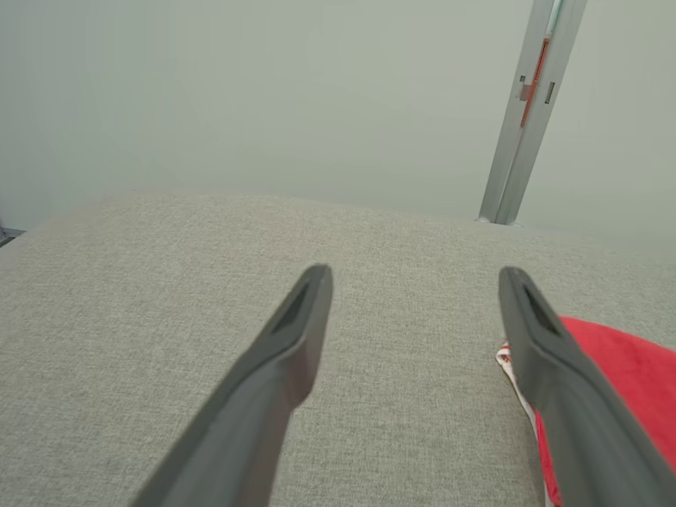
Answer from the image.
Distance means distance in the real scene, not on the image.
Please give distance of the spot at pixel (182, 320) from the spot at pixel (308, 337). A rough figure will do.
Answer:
Approximately 24 centimeters
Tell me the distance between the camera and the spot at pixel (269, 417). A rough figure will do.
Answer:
Approximately 7 centimeters
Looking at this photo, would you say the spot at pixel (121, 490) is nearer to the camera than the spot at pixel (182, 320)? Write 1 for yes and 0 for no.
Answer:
1
